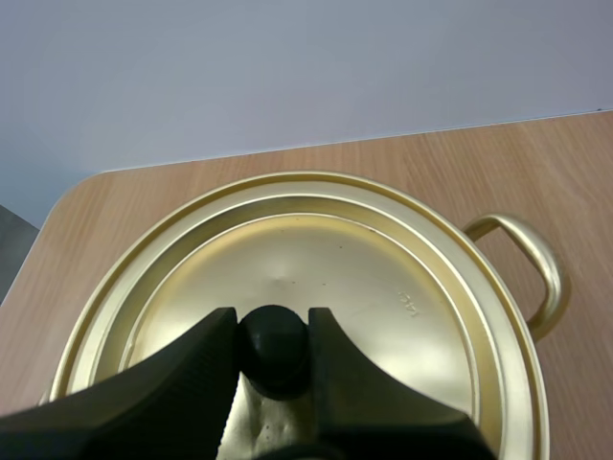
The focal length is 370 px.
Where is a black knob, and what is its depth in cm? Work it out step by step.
Position in the image: (275, 343)
Edge pixels: (272, 305), (275, 398)
Size in pixels = sqrt((275 - 272)^2 + (398 - 305)^2) = 93 px
True size: about 2.8 cm
Depth = focal length * true size / size in pixels = 370 * 2.8 / 93 = 11.1 cm
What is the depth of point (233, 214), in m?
0.173
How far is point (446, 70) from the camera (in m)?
0.262
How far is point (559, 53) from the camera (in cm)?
24.9
